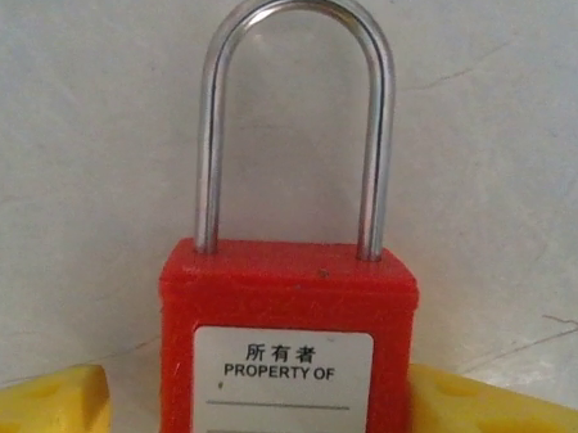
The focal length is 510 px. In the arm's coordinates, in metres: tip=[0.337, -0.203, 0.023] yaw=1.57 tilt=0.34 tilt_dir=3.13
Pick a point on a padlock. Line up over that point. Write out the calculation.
Padlock: pixel (288, 334)
Going straight down, the gripper lands at: (246, 391)
Gap right in the image ~ 0.006 m
Gap up in the image ~ 0.018 m
Image right, in the arm's axes = (cos(yaw), sin(yaw)) = (cos(1.57), sin(1.57)) = (0.001, 1.000)
Image up, in the arm's axes = (-sin(yaw), cos(yaw)) = (-1.000, 0.001)
Move = gap right * image right + gap up * image up = 0.006 * (0.001, 1.000) + 0.018 * (-1.000, 0.001) = (-0.018, 0.006) m
Goal = tip + move = (0.337, -0.203) + (-0.018, 0.006) = (0.319, -0.197) m
Distance to move = sqrt((-0.018)**2 + 0.006**2) = 0.019 m
Already lined up (within 0.02 m)? 0.019 < 0.02, so yes
